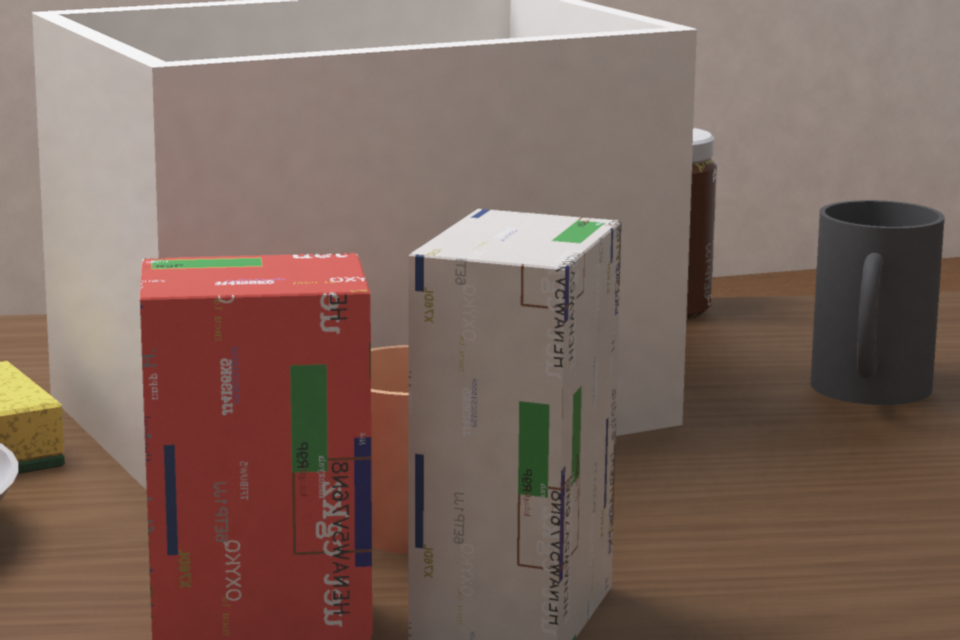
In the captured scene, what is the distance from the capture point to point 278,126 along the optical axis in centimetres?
103.4

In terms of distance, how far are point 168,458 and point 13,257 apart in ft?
9.685

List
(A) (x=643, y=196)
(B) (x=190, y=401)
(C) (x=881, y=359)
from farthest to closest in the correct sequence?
1. (C) (x=881, y=359)
2. (A) (x=643, y=196)
3. (B) (x=190, y=401)

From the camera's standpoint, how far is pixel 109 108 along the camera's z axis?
3.490 feet

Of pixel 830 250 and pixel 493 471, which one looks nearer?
pixel 493 471

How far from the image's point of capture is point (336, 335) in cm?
85.1

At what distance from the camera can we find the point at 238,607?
0.877m

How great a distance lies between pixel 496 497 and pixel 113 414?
314 mm

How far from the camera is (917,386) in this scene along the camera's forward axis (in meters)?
1.232

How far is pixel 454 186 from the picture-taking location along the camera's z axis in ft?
3.565

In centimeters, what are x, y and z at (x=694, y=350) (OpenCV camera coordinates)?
(13.3, 1.9, 132.8)

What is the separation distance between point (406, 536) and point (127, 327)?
0.623ft

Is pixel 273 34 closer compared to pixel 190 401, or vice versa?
pixel 190 401

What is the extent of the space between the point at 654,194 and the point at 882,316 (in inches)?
6.48

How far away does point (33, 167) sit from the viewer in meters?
3.692

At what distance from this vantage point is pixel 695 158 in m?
1.361

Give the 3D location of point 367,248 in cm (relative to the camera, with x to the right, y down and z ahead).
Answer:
(-5.6, -3.6, 107.3)
